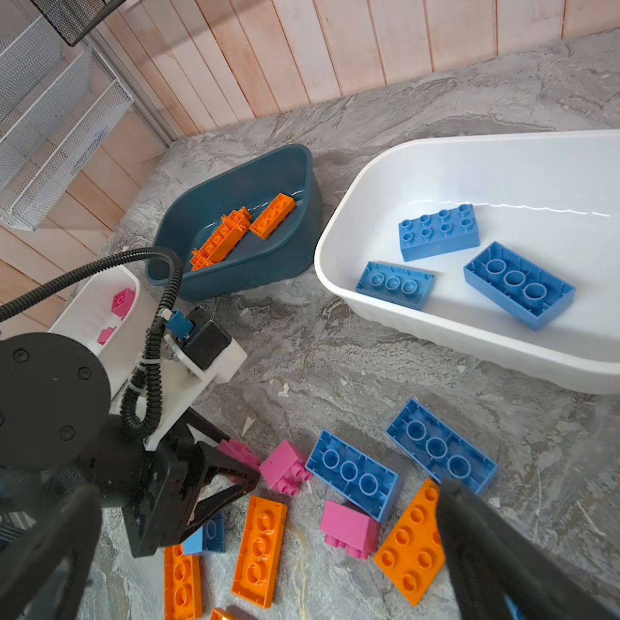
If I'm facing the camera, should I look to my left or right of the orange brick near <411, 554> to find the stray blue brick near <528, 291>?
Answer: left
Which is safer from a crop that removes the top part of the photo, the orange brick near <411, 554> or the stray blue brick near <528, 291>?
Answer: the orange brick
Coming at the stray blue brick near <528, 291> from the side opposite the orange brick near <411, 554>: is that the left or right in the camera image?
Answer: right
